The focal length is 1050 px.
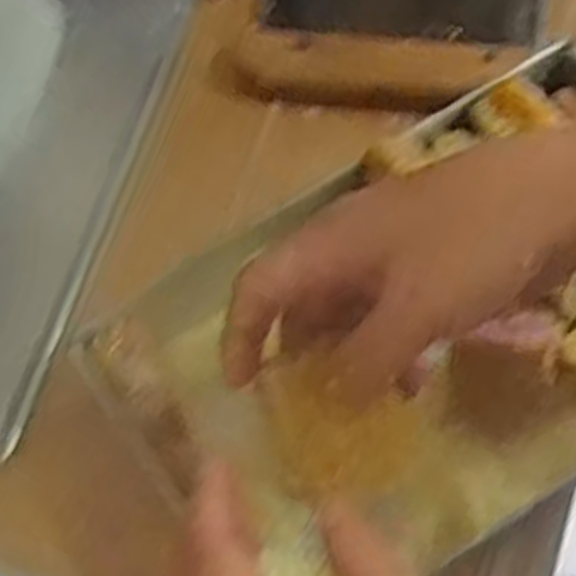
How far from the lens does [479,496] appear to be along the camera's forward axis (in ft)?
1.38

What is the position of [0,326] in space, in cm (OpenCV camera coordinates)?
(-13.0, 1.8, 47.5)

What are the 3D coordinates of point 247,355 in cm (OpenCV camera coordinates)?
(-1.4, 2.4, 37.1)

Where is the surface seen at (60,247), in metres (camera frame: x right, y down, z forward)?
(-0.107, -0.018, 0.500)

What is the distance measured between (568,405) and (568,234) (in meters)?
0.13

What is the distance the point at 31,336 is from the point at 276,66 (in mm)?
181

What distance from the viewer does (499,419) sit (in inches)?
16.95

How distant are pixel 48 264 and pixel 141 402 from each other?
0.380 feet

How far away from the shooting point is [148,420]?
40.4 centimetres

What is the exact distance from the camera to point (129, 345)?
0.43 metres

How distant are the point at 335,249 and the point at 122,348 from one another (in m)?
0.12

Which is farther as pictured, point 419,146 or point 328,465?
point 419,146

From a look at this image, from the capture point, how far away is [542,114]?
1.523ft

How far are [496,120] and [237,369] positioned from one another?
172 millimetres

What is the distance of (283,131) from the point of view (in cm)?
54.0

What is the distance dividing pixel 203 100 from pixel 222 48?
30 millimetres

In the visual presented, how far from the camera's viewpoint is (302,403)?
0.37 metres

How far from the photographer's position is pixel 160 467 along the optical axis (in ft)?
1.31

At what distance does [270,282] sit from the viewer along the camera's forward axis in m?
0.36

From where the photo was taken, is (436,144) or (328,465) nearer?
(328,465)

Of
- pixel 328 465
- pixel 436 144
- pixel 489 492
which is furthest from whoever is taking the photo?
pixel 436 144

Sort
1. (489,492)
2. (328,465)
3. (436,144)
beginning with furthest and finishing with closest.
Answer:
(436,144), (489,492), (328,465)
